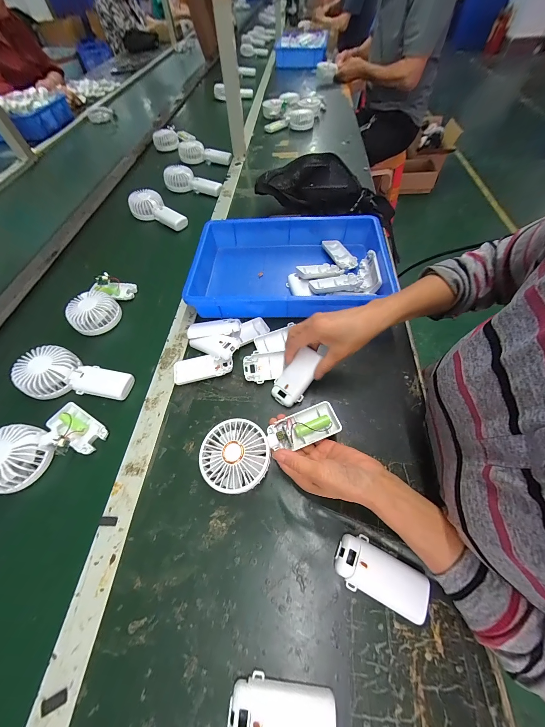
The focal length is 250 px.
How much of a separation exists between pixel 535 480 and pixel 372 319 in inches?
8.11

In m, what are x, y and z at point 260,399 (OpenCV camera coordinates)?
(-0.019, 0.056, 0.399)

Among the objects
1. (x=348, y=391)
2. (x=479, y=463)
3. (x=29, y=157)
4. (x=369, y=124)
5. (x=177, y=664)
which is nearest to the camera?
(x=479, y=463)

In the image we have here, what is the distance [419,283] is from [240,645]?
0.468m

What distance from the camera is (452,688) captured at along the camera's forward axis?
238 mm

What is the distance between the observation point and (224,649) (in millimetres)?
255

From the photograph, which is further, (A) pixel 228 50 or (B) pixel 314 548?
(A) pixel 228 50

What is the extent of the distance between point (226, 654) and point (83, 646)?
0.147m

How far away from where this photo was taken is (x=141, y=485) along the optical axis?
1.106 feet

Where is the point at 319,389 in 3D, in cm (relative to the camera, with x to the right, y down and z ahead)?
(7.4, 4.2, 40.5)

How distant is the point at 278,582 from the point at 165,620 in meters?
0.123

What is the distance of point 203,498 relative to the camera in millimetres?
328

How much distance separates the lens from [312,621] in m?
0.263

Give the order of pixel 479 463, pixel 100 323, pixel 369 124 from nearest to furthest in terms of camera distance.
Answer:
pixel 479 463 → pixel 100 323 → pixel 369 124

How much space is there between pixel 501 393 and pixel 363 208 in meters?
0.606

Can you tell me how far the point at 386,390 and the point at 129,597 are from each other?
41.9cm

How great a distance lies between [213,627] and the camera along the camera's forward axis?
264mm

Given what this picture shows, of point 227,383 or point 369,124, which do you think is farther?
point 369,124

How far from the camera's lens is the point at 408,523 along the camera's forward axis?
0.843ft

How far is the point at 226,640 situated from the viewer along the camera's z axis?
0.850 feet

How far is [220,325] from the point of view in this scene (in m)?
0.450

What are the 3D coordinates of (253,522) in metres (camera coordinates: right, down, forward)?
(-0.023, 0.195, 0.312)

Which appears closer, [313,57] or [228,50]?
[228,50]
